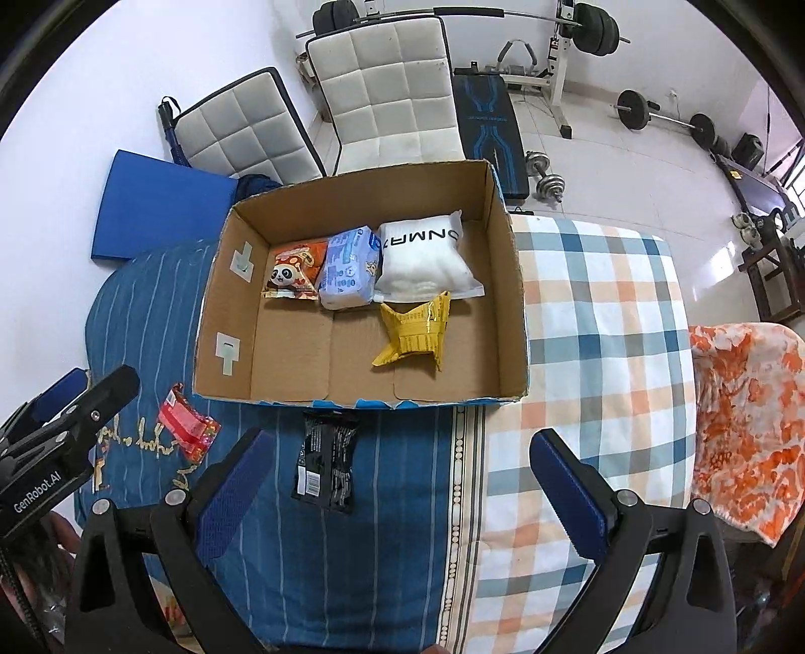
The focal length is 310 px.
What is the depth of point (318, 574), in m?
0.308
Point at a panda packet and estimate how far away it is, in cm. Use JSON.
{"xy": [295, 273], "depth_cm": 35.6}
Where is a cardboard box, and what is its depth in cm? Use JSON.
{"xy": [280, 350], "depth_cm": 38.5}
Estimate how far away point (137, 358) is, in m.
0.424
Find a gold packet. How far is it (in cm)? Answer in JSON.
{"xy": [415, 332], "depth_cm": 31.0}
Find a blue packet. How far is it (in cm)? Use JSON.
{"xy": [353, 253], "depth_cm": 34.0}
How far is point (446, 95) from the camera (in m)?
0.711
